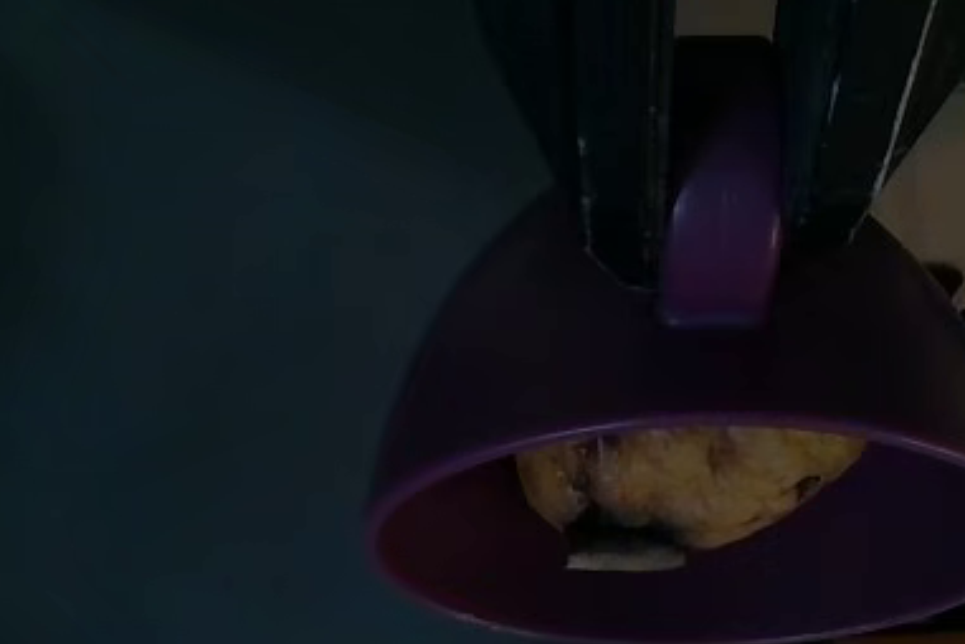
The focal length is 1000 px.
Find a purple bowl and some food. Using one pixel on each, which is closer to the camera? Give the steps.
Purple bowl: pixel (543, 351), depth: about 10.0 cm
Food: pixel (637, 498), depth: about 15.1 cm
Depths: 10.0 < 15.1
Closer to the camera: purple bowl
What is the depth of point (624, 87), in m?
0.07
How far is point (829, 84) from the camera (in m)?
0.07
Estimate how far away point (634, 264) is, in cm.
9.2
